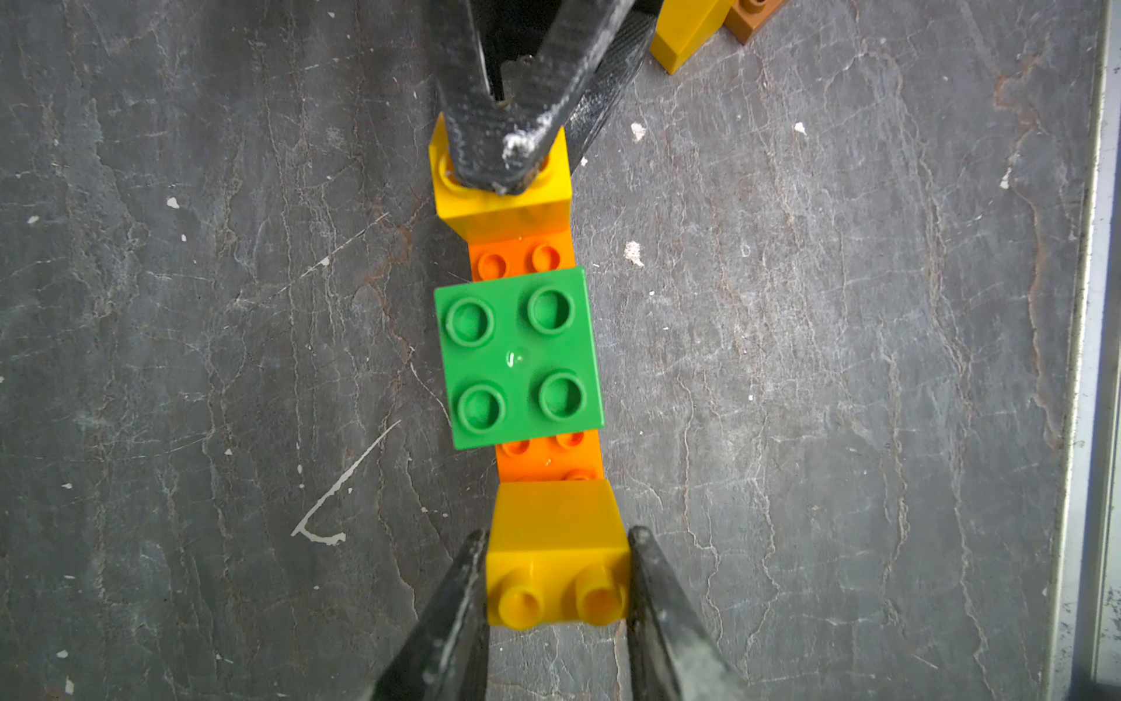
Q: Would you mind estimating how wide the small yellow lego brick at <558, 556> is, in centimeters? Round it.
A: Approximately 3 cm.
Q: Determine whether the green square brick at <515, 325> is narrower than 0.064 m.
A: Yes.
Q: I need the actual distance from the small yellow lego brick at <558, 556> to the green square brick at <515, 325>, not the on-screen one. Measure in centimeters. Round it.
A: Approximately 5 cm.
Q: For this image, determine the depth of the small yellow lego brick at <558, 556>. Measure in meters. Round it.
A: Approximately 0.08 m.
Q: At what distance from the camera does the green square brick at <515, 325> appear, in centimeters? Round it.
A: Approximately 9 cm.
